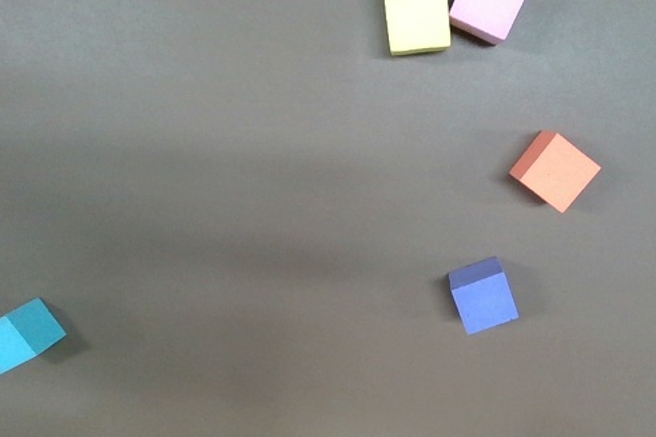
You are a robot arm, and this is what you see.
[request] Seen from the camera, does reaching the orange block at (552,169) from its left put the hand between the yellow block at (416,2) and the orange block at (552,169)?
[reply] Yes
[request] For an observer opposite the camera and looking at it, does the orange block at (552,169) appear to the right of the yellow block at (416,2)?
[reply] No
